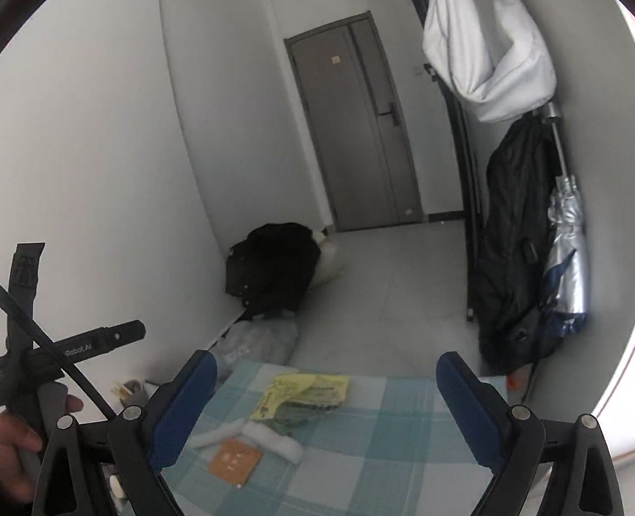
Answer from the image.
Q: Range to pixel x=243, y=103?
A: 163 cm
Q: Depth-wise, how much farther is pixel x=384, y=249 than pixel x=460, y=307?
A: 87 cm
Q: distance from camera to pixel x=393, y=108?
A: 203 cm
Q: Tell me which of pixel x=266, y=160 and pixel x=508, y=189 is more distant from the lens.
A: Pixel x=266, y=160
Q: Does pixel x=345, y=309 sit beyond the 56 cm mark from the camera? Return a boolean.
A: True
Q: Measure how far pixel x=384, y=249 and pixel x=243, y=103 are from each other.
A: 144 cm
